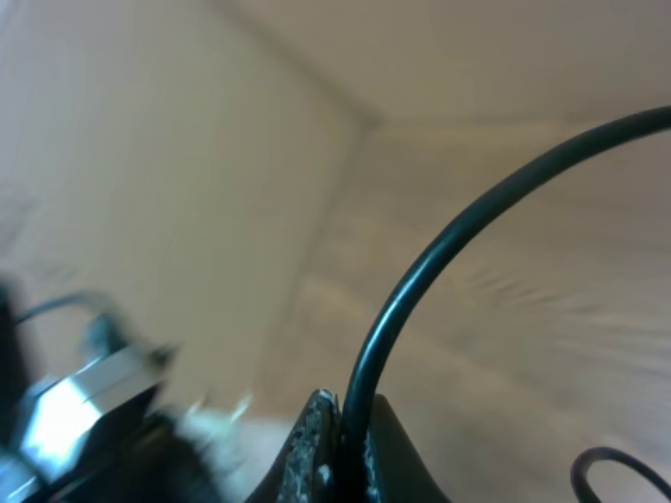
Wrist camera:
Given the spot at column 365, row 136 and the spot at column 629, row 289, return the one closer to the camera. I'd say the spot at column 629, row 289.
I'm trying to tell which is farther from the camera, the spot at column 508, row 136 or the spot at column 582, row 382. The spot at column 508, row 136 lies farther out.
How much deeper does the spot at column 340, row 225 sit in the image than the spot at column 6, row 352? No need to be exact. It's 0.77 metres farther away.
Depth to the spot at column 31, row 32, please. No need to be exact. Roughly 0.75 metres.
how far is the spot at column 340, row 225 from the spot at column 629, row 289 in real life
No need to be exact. About 0.62 metres, straight-line.
